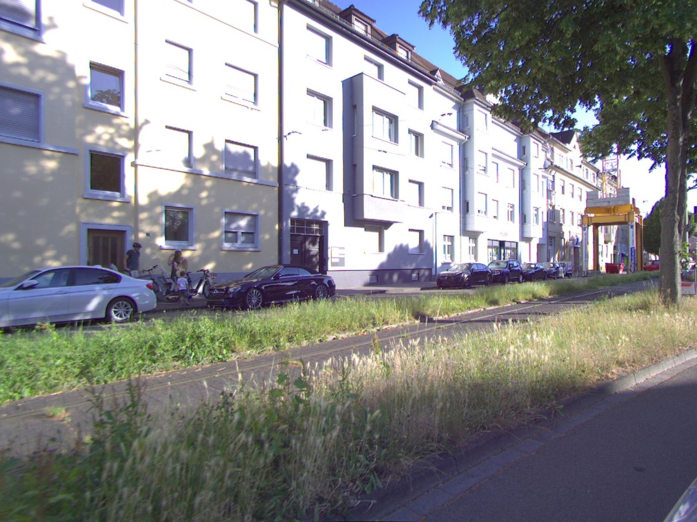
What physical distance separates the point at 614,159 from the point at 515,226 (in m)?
17.0

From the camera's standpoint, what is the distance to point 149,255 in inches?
629

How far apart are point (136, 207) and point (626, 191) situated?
1844 inches

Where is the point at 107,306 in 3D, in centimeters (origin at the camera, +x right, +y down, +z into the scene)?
(-588, 108, 1091)

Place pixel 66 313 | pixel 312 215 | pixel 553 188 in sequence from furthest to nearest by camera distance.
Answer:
pixel 553 188
pixel 312 215
pixel 66 313

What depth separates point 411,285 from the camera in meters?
24.4

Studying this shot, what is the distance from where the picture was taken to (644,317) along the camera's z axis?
8.96 metres

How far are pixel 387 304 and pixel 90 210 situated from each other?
35.1ft

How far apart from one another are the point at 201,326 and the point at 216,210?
38.8ft

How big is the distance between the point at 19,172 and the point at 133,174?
3228 millimetres

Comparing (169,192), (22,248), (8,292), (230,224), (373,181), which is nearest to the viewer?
(8,292)

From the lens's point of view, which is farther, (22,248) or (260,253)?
(260,253)

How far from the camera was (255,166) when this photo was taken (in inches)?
762

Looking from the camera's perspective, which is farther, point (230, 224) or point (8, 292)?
point (230, 224)

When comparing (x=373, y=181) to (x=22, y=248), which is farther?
(x=373, y=181)

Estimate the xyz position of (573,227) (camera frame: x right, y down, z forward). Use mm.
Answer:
(27960, -3951, 52214)

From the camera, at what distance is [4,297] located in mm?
9511

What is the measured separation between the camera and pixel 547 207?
45906 millimetres

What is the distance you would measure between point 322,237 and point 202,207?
666cm

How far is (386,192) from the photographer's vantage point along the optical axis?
24726 millimetres

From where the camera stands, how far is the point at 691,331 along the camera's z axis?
7096mm

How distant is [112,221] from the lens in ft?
49.8

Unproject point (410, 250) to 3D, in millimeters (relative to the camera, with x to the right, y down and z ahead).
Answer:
(3997, -637, 27665)
